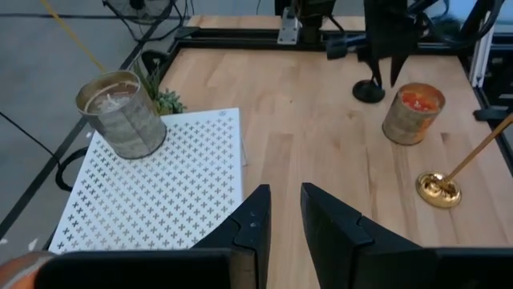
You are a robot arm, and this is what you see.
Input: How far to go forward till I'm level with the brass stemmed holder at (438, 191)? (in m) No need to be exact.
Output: I'd say 0.27 m.
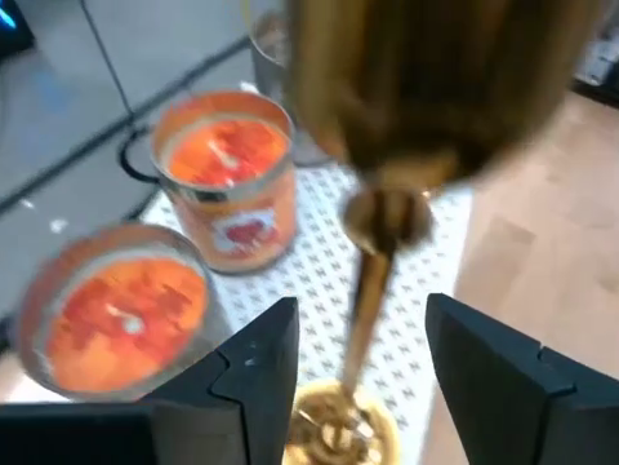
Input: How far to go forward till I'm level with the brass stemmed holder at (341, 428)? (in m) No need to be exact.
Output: I'd say 0.07 m.
